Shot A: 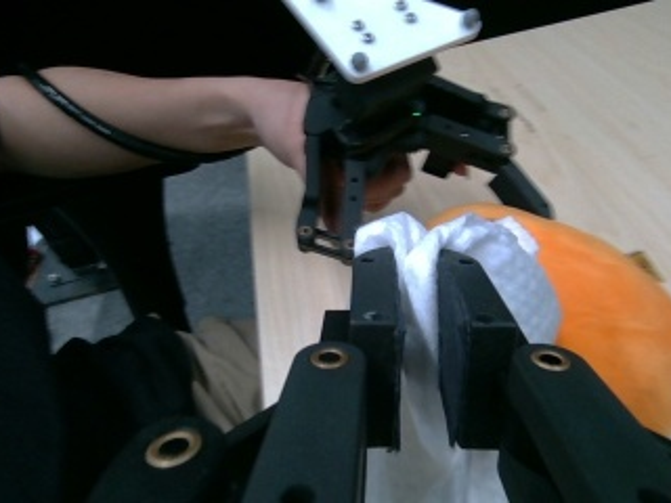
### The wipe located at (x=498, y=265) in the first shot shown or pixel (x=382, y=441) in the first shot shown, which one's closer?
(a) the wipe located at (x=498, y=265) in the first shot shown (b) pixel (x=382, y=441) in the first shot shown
(b) pixel (x=382, y=441) in the first shot shown

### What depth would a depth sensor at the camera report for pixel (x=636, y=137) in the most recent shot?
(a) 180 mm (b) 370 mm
(b) 370 mm

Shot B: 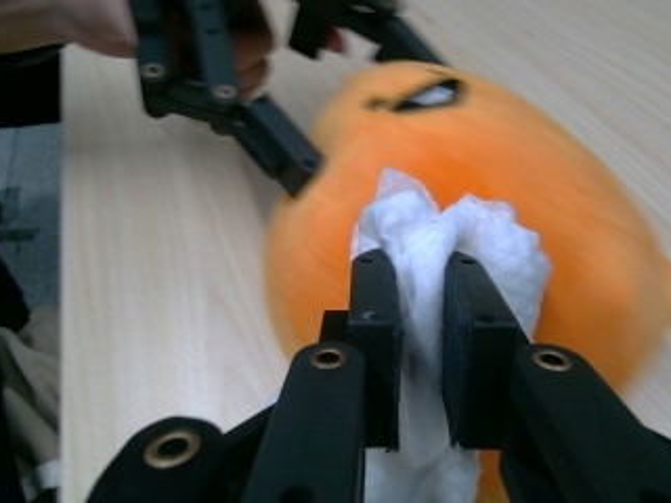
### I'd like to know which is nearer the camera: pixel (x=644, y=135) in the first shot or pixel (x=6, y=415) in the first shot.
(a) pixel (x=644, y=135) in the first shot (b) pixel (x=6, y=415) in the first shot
(b) pixel (x=6, y=415) in the first shot

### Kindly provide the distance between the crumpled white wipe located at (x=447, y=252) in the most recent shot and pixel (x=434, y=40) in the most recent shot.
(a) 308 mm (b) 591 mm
(a) 308 mm

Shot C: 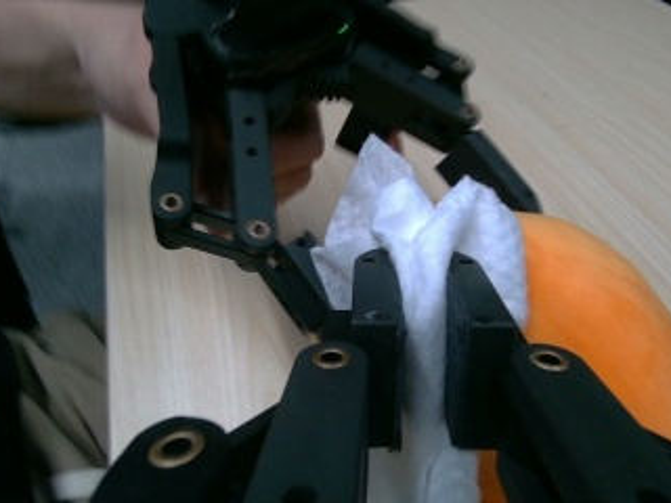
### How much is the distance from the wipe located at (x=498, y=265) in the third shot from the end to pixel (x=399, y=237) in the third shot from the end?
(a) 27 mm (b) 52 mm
(a) 27 mm

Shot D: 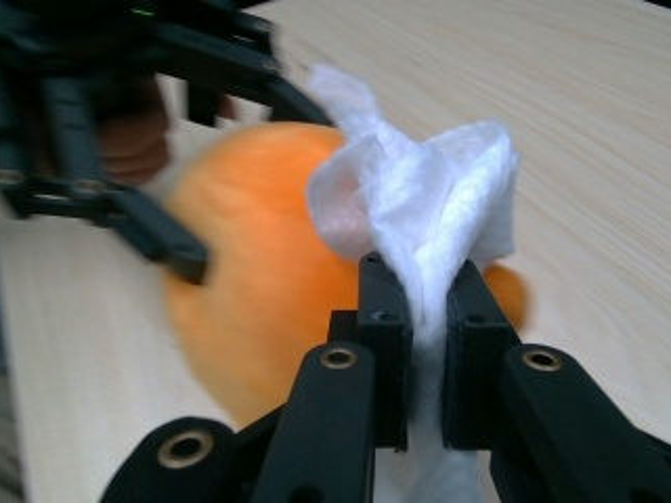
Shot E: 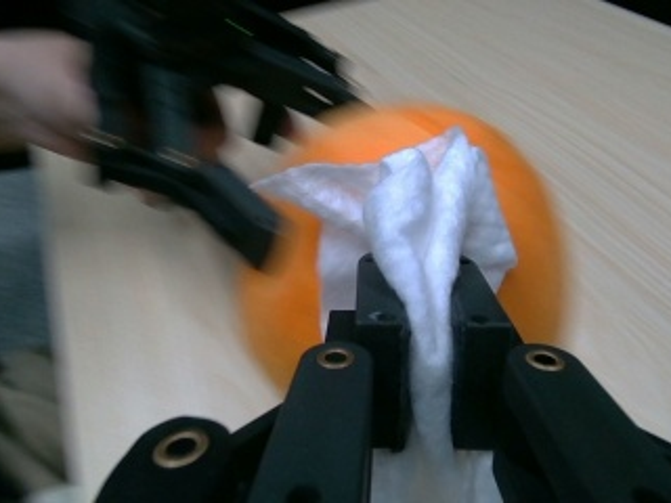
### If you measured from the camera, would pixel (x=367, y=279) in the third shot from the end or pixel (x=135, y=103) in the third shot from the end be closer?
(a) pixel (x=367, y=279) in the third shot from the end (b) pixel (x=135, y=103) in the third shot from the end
(a) pixel (x=367, y=279) in the third shot from the end

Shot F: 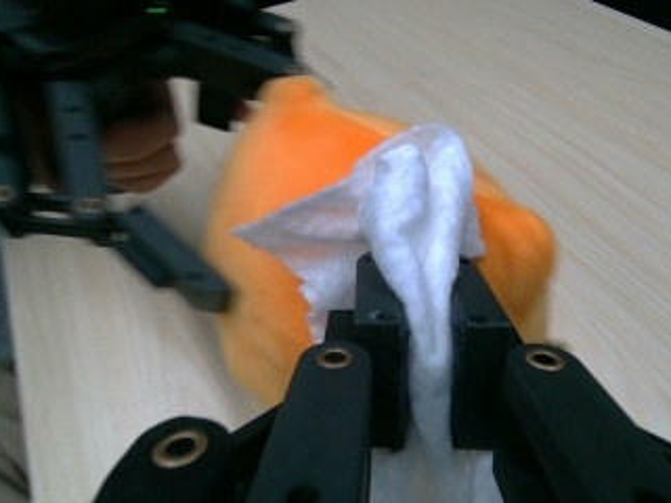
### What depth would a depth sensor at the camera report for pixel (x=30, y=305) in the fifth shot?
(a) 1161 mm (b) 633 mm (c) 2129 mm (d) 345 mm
(a) 1161 mm

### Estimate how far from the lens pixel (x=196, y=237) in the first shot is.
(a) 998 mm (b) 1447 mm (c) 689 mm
(b) 1447 mm

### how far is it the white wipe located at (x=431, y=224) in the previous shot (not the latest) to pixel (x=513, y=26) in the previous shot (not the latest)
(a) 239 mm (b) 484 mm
(b) 484 mm

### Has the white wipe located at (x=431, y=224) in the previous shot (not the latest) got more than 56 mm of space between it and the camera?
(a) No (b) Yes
(b) Yes

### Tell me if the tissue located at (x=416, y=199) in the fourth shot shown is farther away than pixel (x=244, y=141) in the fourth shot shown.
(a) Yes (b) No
(b) No

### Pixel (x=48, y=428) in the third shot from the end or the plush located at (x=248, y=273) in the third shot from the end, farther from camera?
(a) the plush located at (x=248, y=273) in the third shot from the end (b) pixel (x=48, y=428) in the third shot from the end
(b) pixel (x=48, y=428) in the third shot from the end

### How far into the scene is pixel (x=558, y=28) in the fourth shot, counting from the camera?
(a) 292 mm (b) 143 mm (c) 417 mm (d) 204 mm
(c) 417 mm

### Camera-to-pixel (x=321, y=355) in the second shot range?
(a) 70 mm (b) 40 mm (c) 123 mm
(a) 70 mm

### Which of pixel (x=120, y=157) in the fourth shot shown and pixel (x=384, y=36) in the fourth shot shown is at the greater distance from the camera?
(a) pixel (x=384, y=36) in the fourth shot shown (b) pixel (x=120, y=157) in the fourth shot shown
(a) pixel (x=384, y=36) in the fourth shot shown

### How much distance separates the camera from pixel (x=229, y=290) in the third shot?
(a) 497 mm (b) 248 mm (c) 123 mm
(b) 248 mm

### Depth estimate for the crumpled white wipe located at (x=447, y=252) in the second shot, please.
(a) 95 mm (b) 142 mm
(a) 95 mm

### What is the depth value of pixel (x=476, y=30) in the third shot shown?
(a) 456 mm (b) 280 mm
(a) 456 mm

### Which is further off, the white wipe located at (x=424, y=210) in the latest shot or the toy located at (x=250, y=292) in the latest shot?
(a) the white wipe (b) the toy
(b) the toy

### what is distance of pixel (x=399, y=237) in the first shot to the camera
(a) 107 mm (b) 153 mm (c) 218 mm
(a) 107 mm

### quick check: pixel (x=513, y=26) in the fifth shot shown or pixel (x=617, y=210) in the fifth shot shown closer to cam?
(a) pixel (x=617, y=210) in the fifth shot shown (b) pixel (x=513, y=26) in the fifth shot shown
(a) pixel (x=617, y=210) in the fifth shot shown

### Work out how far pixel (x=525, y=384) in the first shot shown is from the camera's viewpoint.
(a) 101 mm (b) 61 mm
(b) 61 mm

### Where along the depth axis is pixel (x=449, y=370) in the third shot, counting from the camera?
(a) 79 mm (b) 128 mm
(a) 79 mm

